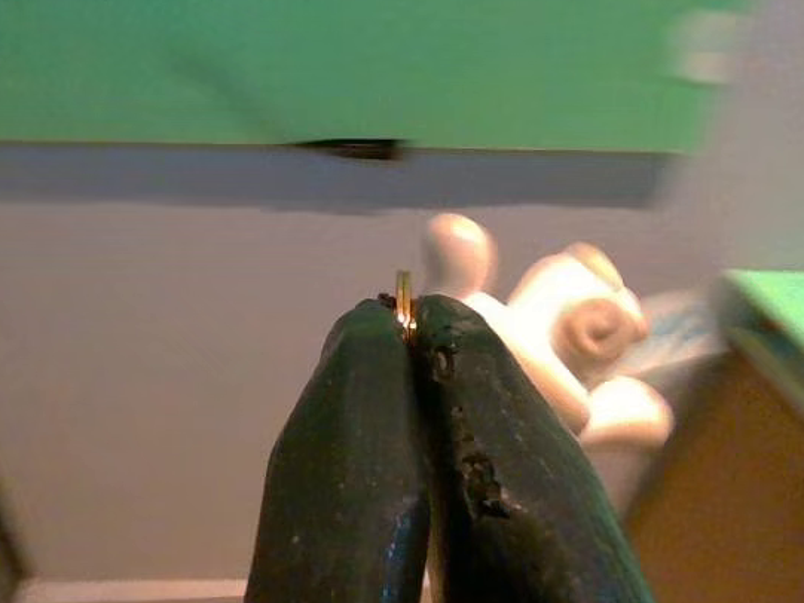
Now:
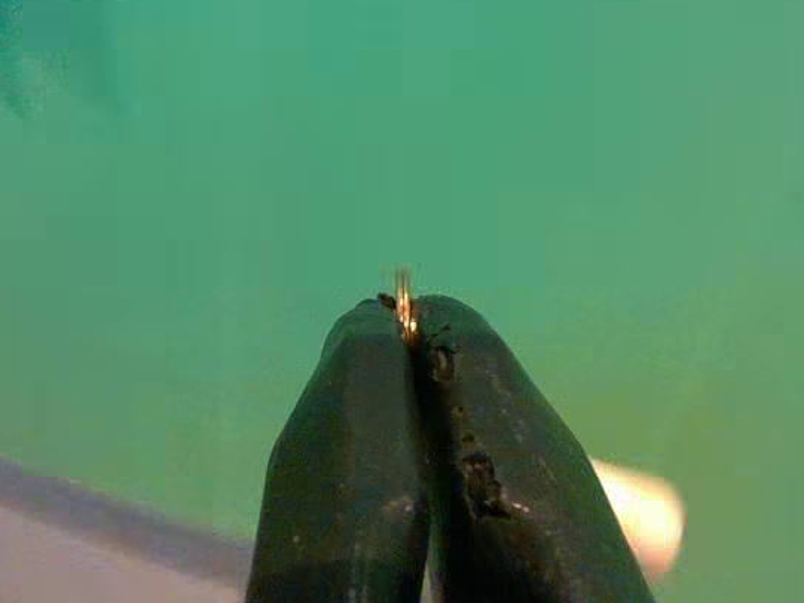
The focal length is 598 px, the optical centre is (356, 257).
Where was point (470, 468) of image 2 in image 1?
on the gripper
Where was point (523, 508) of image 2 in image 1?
on the gripper
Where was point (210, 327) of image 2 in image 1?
out of view
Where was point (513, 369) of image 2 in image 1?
on the gripper
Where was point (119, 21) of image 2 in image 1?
out of view
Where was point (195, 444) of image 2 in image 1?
[63, 72]
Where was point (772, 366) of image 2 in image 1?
out of view
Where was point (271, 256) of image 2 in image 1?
out of view
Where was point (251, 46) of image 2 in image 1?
out of view
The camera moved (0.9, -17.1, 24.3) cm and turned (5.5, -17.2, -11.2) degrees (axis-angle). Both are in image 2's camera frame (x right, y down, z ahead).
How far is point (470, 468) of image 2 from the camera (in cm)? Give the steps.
Same point in image 1: it moves with the camera, so can't triangulate
Depth ≈ 6.2 cm
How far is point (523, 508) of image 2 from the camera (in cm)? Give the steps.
Same point in image 1: it moves with the camera, so can't triangulate
Depth ≈ 5.8 cm
